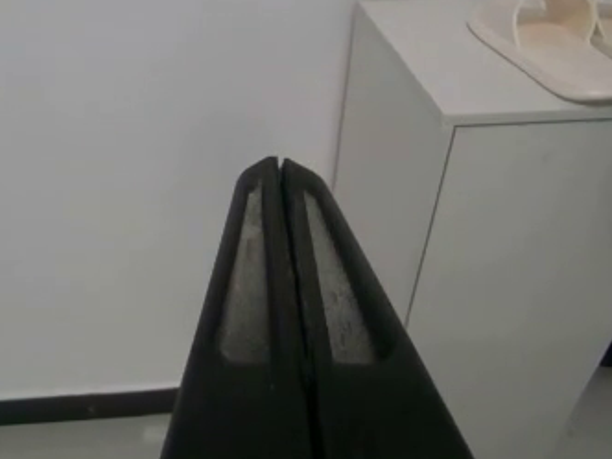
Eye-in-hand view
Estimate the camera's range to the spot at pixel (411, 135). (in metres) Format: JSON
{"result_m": 0.492}
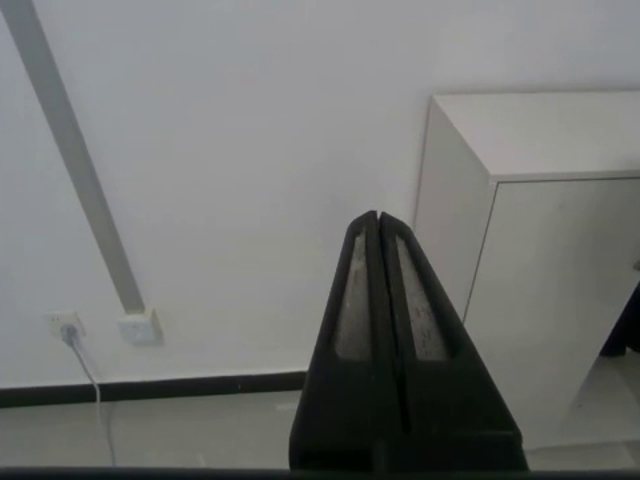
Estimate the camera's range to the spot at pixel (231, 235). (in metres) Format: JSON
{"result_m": 0.731}
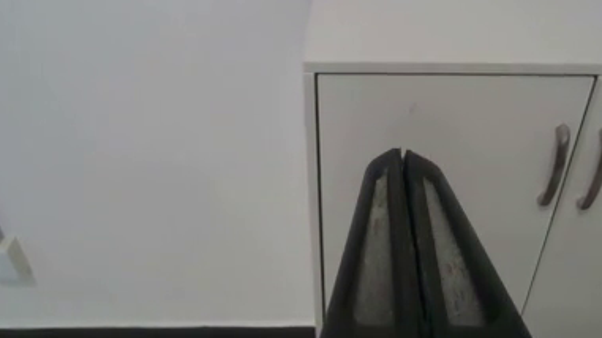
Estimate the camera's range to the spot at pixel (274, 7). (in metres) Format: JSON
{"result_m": 0.616}
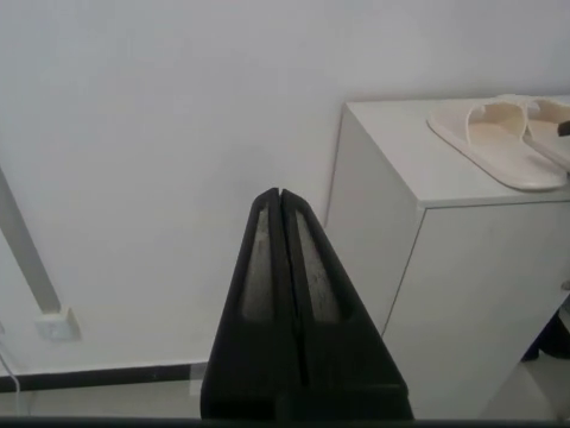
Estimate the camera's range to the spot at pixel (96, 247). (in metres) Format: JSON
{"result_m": 0.623}
